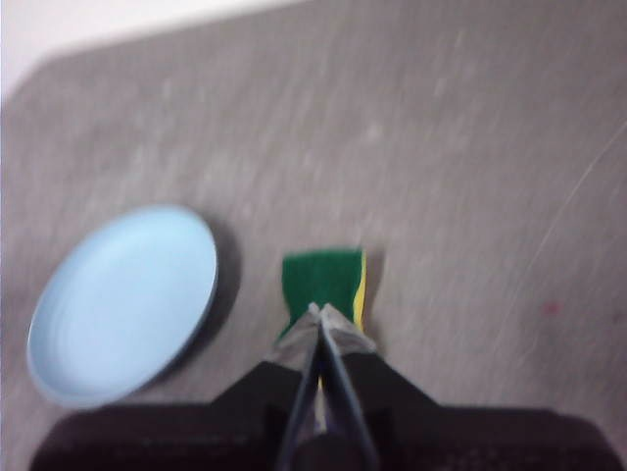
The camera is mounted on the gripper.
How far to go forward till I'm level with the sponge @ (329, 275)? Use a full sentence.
The approach depth from the fingertips to the sponge @ (329, 275) is about 7.3 inches.
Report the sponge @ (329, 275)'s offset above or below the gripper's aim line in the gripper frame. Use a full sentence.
In the gripper frame, the vertical correction needed to align with the sponge @ (329, 275) is 3.0 inches down.
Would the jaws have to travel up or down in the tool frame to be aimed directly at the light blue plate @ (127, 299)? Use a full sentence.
To aim directly at the light blue plate @ (127, 299), the end effector must shift, in its own frame, down.
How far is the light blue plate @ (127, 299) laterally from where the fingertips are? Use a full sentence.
Centering the tool tip on the light blue plate @ (127, 299) calls for a sideways translation of 7.5 inches left.
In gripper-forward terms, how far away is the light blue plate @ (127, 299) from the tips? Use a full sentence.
The forward offset of the light blue plate @ (127, 299) from the gripper's fingertips along the tool axis is 10.6 inches.
